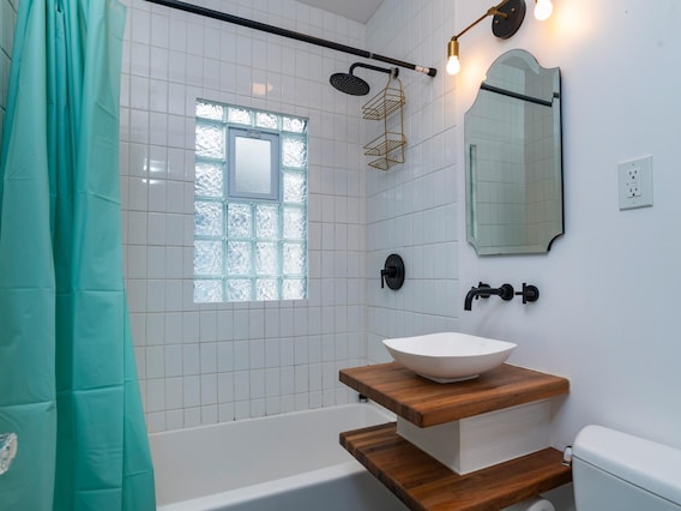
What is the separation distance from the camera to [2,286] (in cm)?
104

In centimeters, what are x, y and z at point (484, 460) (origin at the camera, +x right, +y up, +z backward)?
(42, -59, -112)

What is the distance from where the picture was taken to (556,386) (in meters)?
1.16

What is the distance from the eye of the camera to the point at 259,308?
219 cm

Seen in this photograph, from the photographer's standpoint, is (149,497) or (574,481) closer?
(574,481)

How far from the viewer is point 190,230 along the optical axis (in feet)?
6.76

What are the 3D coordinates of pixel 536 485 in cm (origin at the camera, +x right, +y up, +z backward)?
(53, -62, -104)

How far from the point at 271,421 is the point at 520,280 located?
1530mm

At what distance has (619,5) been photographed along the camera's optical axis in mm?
1058

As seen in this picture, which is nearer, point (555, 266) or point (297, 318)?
point (555, 266)

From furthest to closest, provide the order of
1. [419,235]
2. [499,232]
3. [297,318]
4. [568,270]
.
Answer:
[297,318]
[419,235]
[499,232]
[568,270]

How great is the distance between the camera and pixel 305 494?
143 cm

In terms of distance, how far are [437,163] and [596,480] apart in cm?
131

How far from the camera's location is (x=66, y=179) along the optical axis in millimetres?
1240

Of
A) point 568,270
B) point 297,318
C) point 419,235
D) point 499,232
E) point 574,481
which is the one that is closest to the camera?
point 574,481

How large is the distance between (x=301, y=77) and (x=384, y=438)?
6.42 feet

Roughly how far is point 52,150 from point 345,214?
1.49 m

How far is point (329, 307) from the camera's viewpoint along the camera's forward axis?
2.35 metres

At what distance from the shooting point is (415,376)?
1.25 m

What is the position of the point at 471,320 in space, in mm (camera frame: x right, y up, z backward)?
(531, -264, -1570)

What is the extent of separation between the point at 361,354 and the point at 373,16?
2.06 metres

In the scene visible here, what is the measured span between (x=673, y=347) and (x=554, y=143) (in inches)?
26.4
